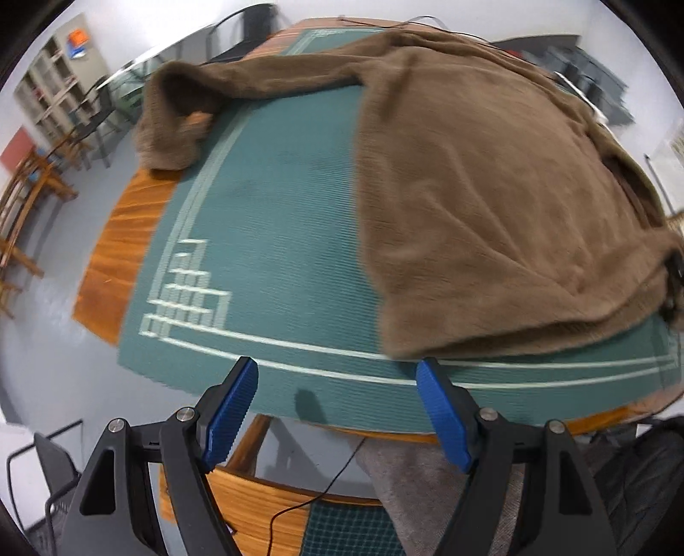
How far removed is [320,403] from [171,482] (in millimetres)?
110

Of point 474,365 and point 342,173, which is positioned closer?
point 474,365

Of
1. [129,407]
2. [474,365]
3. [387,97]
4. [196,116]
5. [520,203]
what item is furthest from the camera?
[129,407]

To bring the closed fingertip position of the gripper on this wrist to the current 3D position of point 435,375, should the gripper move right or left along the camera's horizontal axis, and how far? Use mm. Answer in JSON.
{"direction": "right", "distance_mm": 40}

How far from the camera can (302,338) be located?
0.161m

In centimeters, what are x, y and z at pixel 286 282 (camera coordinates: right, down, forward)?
(-3.4, -0.6, 17.3)

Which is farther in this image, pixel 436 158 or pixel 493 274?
pixel 436 158

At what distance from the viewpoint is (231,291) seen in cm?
17.3

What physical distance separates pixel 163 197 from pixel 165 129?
2.98 inches

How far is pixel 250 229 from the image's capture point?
19.0cm

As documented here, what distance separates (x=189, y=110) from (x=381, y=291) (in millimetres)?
312

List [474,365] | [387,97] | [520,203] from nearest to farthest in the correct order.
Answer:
[474,365]
[520,203]
[387,97]

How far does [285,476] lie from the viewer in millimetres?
717

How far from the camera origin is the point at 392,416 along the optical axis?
0.466 feet

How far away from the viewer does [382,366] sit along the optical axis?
15.3 centimetres

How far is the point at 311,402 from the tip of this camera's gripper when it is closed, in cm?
3.9

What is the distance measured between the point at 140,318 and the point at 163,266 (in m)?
0.048

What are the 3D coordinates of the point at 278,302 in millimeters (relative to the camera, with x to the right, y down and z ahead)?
(-38, 7, 169)

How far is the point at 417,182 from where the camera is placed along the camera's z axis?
0.620 ft

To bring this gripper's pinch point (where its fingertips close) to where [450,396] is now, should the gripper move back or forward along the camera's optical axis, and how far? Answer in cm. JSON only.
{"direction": "back", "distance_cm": 4.7}

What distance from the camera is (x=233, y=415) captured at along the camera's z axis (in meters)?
0.082

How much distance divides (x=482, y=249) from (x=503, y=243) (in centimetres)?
2.4

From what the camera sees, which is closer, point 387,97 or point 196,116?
point 387,97

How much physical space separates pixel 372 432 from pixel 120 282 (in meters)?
0.246

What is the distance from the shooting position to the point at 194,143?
22.1 cm

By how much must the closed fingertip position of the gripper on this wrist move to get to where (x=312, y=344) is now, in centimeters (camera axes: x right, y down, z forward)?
(-1.5, -0.2, 2.9)

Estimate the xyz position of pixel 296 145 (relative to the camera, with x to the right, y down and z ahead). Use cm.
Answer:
(-3.9, -14.0, 22.2)
